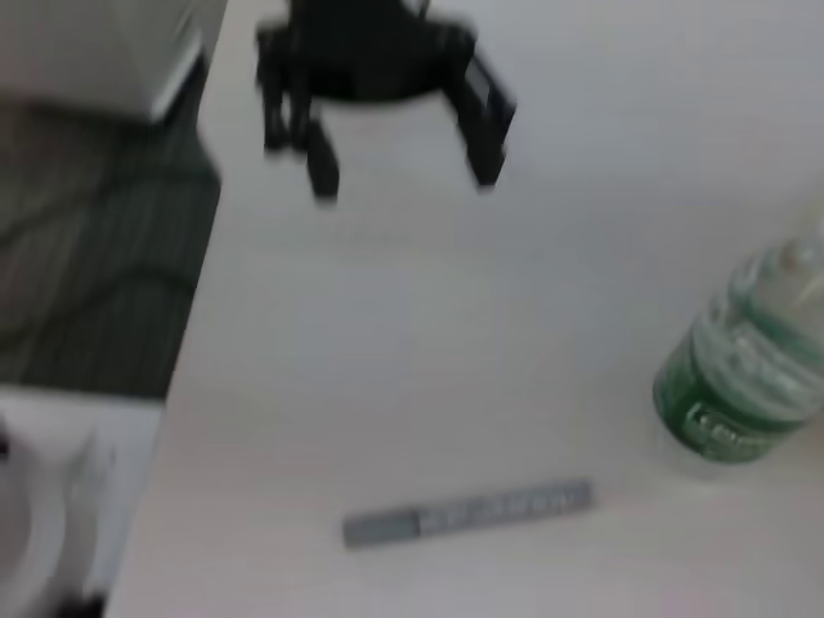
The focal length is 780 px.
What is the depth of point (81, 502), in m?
0.797
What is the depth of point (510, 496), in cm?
35.6
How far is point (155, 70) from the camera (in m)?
1.485
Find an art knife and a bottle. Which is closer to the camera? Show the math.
Art knife: pixel (466, 514), depth ≈ 35.2 cm
Bottle: pixel (747, 374), depth ≈ 28.8 cm
Compare the depths: 28.8 < 35.2
Closer to the camera: bottle
